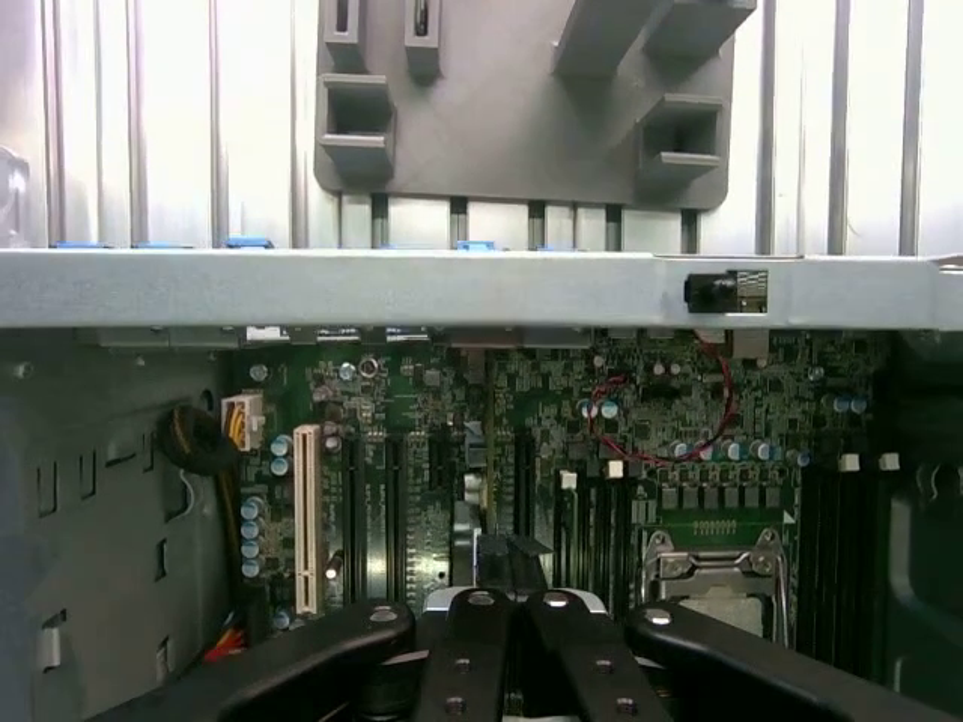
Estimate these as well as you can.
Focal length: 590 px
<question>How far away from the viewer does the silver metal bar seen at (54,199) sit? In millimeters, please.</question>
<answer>292 millimeters</answer>
